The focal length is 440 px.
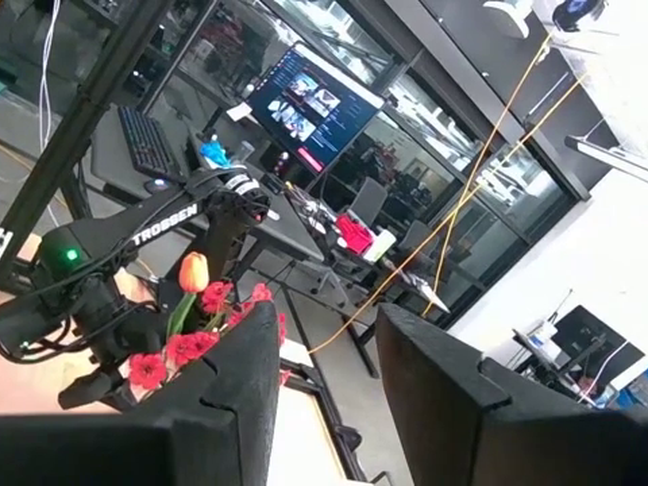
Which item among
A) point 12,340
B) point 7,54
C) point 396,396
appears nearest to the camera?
point 396,396

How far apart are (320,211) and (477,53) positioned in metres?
2.116

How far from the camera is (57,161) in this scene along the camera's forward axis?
57.8 cm

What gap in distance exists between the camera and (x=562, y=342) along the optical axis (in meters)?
3.419

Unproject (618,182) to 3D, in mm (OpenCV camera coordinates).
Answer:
(3341, -684, 5166)

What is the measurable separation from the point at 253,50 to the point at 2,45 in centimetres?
179.3

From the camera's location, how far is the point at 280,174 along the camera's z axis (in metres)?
1.751

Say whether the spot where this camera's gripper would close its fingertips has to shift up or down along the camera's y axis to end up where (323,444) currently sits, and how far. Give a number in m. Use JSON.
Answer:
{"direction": "down", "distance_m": 0.416}

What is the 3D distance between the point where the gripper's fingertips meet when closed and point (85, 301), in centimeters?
45.5

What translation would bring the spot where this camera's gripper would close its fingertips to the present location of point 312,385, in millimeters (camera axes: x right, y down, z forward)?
(-32, 327, 952)

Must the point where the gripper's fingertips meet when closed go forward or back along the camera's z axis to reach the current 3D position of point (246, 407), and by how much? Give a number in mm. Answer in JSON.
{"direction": "back", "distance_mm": 46}

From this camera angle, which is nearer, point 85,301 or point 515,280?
point 85,301

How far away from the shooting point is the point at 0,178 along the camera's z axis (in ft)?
7.312

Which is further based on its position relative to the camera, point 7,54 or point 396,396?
point 7,54

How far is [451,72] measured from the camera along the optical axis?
3.861 meters

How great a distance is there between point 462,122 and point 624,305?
263.5 cm

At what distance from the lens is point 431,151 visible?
431.1 centimetres

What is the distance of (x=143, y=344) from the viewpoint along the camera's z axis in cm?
50.6

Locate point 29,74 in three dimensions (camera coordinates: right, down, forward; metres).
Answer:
(-2.131, -1.216, 2.981)

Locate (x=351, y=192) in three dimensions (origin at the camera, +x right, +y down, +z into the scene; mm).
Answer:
(260, -488, 4242)

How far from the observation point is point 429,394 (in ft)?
0.248

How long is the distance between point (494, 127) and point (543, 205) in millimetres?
1486

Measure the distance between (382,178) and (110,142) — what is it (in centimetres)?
330.6

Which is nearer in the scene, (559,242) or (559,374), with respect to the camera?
(559,374)

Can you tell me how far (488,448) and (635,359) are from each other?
3632 mm

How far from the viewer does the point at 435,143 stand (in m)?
4.286

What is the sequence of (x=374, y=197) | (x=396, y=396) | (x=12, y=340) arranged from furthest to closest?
1. (x=374, y=197)
2. (x=12, y=340)
3. (x=396, y=396)
